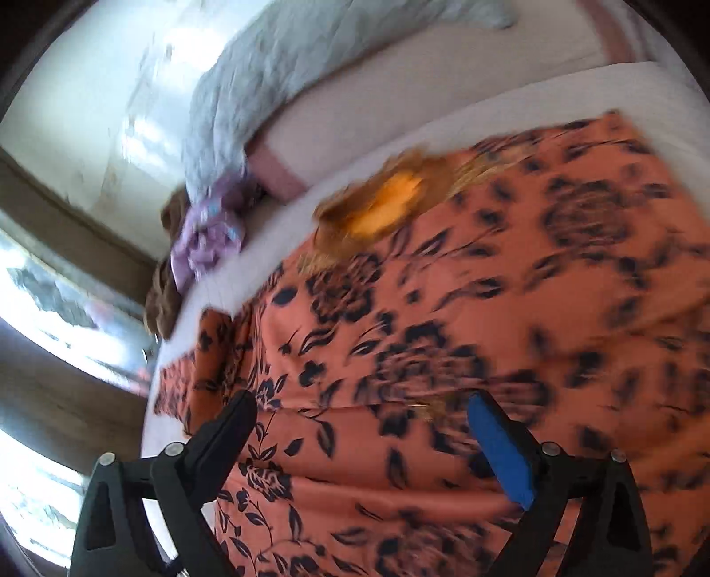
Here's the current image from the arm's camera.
Point (321, 482) is at a depth of 142 mm.
As far as I can tell, point (382, 132) is 378 mm from the camera.
Seen from the camera, of the orange shirt seen at (466, 311) and point (252, 283) the further one is point (252, 283).
The depth of point (162, 361) is 580 mm.
The estimated depth of point (211, 364) from the camera is 274 mm.
